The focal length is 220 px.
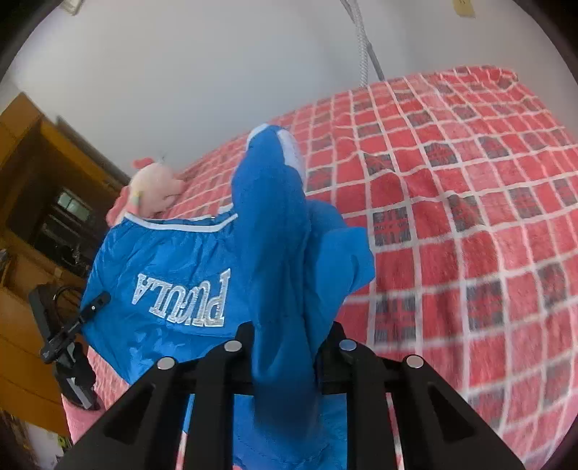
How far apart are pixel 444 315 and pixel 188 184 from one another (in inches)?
26.89

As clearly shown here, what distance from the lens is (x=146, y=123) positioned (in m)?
0.975

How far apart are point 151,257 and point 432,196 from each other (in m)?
0.391

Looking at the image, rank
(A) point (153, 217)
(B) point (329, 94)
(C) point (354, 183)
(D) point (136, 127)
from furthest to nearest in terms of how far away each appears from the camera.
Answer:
(D) point (136, 127)
(B) point (329, 94)
(A) point (153, 217)
(C) point (354, 183)

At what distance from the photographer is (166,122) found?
38.31 inches

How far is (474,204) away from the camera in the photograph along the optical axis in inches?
6.90

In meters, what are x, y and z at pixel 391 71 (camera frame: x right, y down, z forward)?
(0.401, -0.675, 0.588)

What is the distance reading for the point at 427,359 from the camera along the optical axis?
14.3 centimetres

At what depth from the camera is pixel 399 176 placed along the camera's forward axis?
0.800 ft

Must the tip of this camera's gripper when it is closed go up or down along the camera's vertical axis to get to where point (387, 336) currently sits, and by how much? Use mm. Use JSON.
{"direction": "down", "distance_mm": 47}

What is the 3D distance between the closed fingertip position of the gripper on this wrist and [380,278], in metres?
0.118

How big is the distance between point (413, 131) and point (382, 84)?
236 millimetres

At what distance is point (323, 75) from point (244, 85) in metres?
0.345

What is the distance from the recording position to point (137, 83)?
0.718 m

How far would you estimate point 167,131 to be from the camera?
3.382ft

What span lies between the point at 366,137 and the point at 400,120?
2.93 inches

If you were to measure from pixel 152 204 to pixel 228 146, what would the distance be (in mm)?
290

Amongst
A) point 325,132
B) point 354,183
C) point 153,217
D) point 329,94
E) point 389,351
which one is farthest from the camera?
point 329,94

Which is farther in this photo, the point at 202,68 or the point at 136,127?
the point at 136,127

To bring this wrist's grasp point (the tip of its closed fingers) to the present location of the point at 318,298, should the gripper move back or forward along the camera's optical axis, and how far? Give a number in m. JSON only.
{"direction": "back", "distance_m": 0.046}

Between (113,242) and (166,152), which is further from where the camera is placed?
(166,152)

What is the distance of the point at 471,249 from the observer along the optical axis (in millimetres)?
162

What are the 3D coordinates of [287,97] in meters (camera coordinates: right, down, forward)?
(-0.003, -0.638, 0.806)

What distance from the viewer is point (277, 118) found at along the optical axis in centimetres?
52.6

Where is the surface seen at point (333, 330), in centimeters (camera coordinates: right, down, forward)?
(1.9, 3.6, 8.7)

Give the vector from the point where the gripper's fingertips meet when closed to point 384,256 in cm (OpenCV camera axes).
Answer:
(9.8, -2.5, 8.4)

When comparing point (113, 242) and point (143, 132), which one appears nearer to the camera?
point (113, 242)
